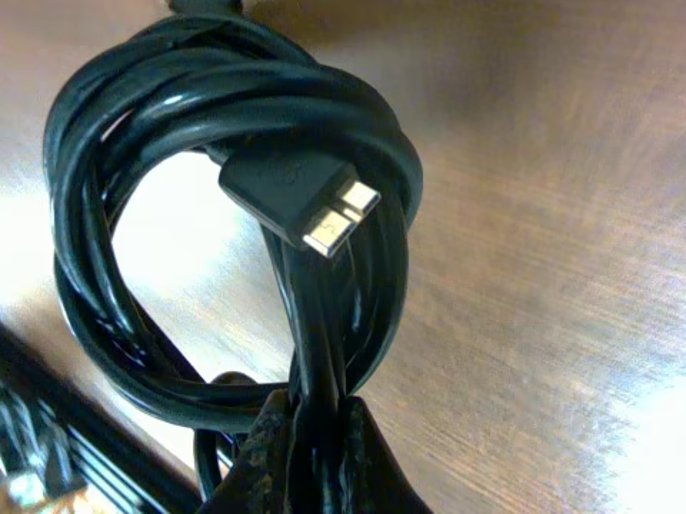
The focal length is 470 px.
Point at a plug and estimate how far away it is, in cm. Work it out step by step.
Location: (295, 184)
Endpoints: (248, 144), (352, 231)
Size in the image = sqrt((352 - 248)**2 + (231 - 144)**2) = 136 px
Physical size ~ 2.4 cm
Distance = focal length * physical size / size in the image = 470 * 2.4 / 136 = 8.3 cm
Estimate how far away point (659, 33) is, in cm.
10.0
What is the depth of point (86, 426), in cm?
34.8
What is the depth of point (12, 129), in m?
0.281
